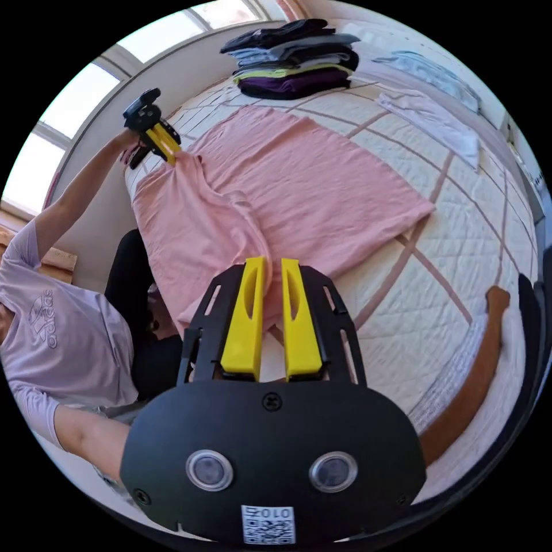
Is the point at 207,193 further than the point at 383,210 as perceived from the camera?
Yes

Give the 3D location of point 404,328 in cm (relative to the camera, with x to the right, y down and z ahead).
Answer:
(14.6, 5.2, 14.4)

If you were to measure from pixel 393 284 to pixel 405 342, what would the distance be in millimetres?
69

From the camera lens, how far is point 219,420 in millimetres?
39

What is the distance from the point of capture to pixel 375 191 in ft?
0.578

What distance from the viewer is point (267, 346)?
187 mm

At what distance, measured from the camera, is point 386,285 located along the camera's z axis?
0.158 meters

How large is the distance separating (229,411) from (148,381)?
51.0 cm

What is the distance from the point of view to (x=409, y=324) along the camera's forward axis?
143 millimetres

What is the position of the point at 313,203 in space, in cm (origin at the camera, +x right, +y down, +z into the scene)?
(5.0, -10.4, 19.7)

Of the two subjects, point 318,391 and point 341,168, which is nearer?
point 318,391

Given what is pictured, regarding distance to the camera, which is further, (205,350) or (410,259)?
(410,259)

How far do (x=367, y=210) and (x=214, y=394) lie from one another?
23.1cm

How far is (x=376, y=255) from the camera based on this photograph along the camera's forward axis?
0.543ft

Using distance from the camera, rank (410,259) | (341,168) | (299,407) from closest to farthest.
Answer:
(299,407)
(410,259)
(341,168)

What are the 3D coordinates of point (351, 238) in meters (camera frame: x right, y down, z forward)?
(0.090, -0.052, 0.177)

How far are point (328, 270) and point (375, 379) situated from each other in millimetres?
138

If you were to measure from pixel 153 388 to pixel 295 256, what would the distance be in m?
0.511

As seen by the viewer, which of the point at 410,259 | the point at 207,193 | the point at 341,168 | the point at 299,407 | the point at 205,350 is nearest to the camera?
the point at 299,407

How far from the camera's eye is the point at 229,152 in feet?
0.849

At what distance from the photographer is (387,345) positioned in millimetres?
146

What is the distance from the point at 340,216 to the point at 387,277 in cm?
9.4

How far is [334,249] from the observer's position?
17.9 cm
